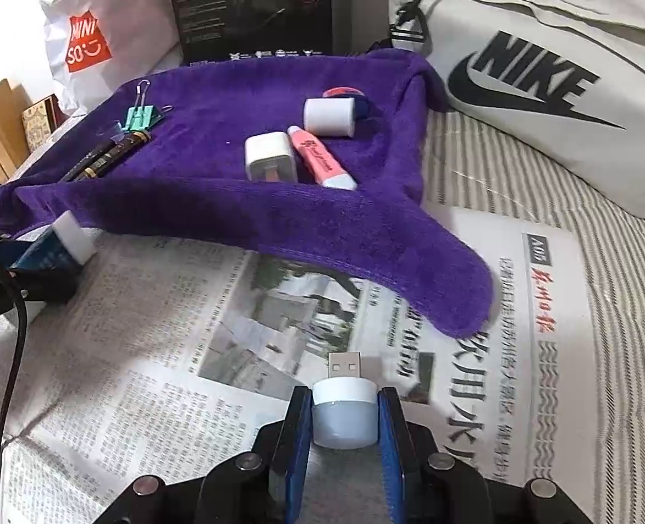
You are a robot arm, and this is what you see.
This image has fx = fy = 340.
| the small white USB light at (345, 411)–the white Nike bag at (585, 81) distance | 25.1 centimetres |
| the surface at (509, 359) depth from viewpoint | 12.1 centimetres |
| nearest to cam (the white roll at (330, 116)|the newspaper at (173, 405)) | The newspaper |
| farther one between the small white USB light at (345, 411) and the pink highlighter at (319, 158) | The pink highlighter |
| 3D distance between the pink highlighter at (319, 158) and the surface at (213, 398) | 14.0 centimetres |
